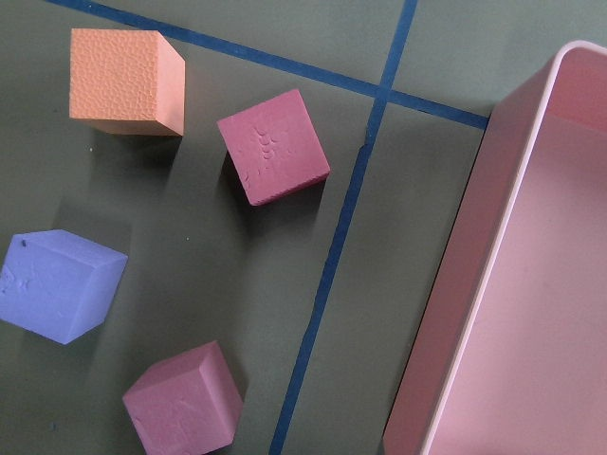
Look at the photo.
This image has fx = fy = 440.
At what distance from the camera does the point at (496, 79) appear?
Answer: The camera is 35.2 cm from the point at (496, 79).
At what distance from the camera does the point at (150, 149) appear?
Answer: The camera is 35.6 cm from the point at (150, 149).
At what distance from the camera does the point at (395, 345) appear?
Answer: The camera is 36.3 cm from the point at (395, 345).
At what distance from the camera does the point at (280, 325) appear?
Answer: The camera is 36.3 cm from the point at (280, 325).
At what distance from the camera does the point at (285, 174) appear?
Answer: The camera is 29.9 cm from the point at (285, 174).
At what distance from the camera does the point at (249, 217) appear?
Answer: The camera is 35.8 cm from the point at (249, 217).
